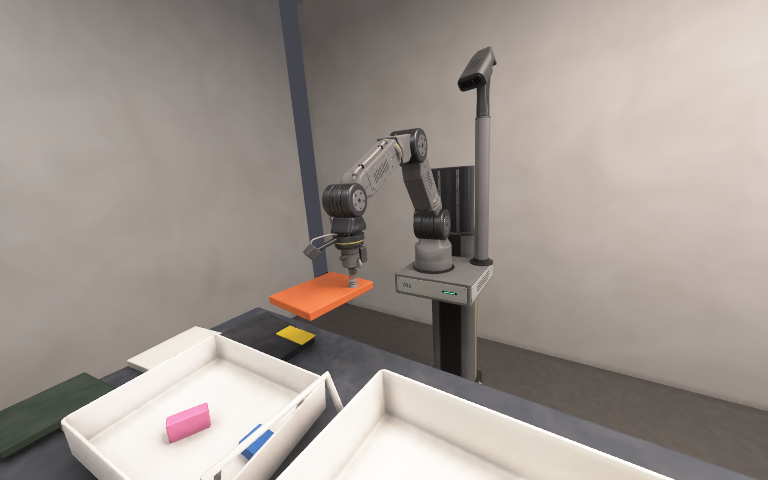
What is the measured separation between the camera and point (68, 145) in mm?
1423

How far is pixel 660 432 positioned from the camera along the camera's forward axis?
51.89 inches

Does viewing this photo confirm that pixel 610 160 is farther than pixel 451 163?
No

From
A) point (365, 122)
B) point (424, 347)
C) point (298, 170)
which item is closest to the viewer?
point (424, 347)

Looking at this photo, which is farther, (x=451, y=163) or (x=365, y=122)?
(x=365, y=122)

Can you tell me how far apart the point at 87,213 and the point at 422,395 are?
1.983 meters

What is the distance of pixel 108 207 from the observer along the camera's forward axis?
1.561 meters

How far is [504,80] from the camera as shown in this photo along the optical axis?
1.695m

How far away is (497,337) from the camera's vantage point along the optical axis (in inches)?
81.95

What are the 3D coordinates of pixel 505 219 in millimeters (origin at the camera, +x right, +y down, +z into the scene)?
(810, -137, 1867)

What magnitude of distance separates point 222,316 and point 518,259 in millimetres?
2188

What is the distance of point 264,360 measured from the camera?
0.601 metres

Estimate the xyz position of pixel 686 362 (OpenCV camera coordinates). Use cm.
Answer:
(164.0, 66.4, 151.9)

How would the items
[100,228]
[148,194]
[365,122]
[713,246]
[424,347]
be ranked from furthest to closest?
[365,122] → [424,347] → [148,194] → [100,228] → [713,246]

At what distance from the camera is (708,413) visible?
55.04 inches

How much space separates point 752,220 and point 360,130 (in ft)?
7.591

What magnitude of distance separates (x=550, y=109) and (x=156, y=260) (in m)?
2.543

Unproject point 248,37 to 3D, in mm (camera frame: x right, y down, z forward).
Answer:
(-1036, -1549, 2142)

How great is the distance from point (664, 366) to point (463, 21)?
92.30 inches

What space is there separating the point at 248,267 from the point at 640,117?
2674 mm

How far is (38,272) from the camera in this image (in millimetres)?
1371

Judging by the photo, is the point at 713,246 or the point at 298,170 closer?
the point at 713,246

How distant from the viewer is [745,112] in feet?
4.015
